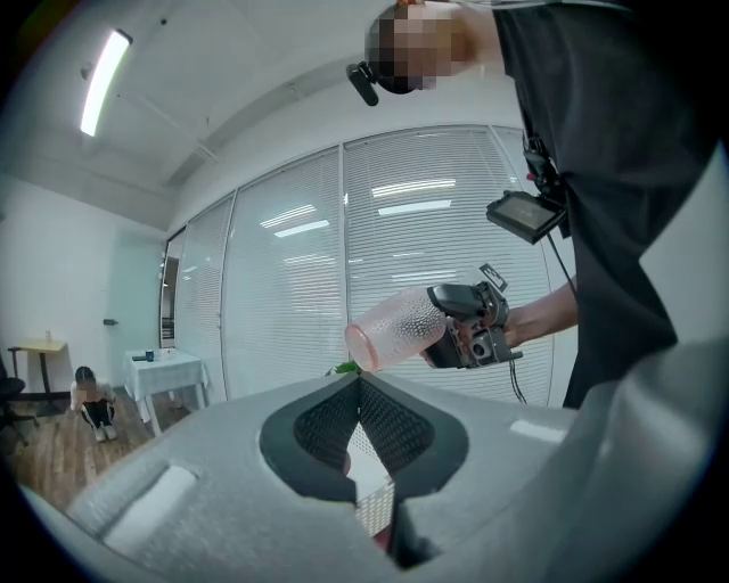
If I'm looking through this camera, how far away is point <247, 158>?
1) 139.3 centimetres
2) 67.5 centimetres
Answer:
1
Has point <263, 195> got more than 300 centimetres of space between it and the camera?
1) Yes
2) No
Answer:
2
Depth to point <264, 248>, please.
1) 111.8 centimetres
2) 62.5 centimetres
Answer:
1
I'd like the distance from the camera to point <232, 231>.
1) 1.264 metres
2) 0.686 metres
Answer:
1
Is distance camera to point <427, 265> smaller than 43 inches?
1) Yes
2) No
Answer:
1
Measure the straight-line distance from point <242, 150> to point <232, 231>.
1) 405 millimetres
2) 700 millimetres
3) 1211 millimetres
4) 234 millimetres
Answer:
3
